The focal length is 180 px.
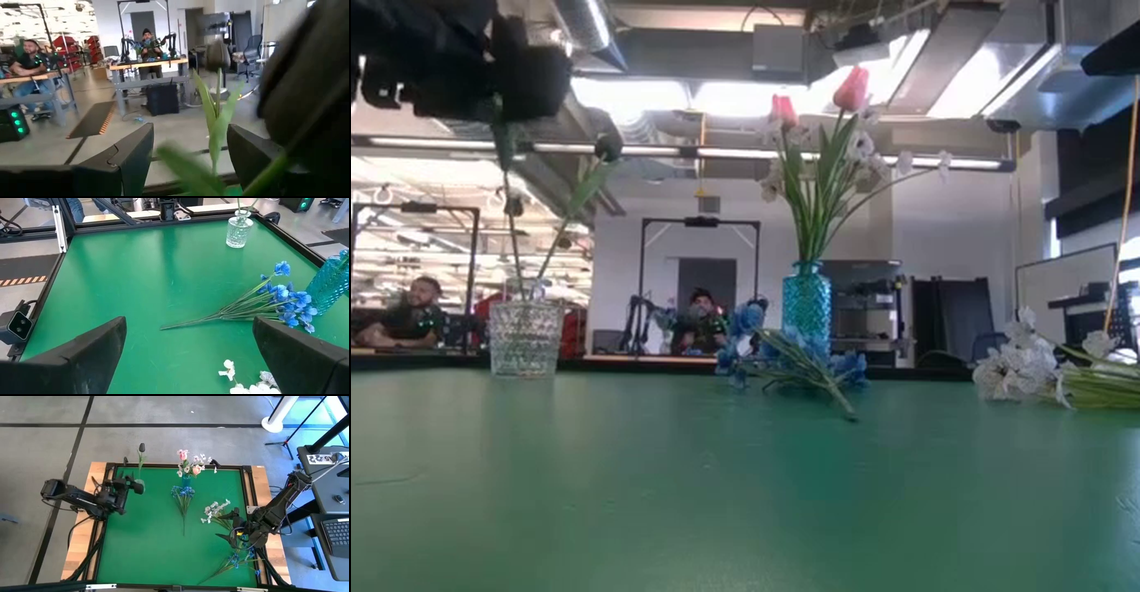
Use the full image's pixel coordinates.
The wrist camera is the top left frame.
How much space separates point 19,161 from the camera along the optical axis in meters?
2.064

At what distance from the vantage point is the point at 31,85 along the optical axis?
2.761 metres

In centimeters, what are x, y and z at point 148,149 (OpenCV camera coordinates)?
(-1.4, 2.4, 8.7)

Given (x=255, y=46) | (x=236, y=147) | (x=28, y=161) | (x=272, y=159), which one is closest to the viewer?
(x=272, y=159)

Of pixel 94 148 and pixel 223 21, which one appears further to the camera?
pixel 223 21

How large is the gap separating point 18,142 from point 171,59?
2.591 meters

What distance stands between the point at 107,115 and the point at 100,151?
1.209m

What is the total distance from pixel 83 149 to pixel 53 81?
1.395m

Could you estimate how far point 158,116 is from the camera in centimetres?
300.9

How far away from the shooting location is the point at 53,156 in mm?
2109

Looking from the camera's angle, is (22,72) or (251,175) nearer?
(251,175)

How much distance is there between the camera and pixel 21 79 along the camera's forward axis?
2511 millimetres

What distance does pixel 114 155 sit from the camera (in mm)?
65

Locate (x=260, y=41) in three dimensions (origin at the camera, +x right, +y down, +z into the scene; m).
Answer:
(1.911, -1.316, 3.979)

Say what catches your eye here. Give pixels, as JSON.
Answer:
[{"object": "bud", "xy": [310, 81]}]

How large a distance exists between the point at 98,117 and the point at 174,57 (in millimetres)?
1741

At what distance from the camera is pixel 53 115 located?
3.236 meters

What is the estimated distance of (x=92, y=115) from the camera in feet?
10.793
